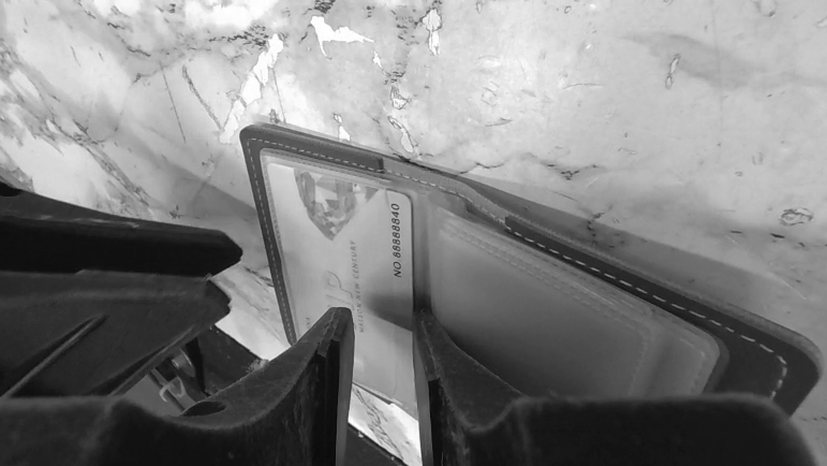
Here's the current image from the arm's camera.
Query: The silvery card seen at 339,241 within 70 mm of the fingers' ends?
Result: Yes
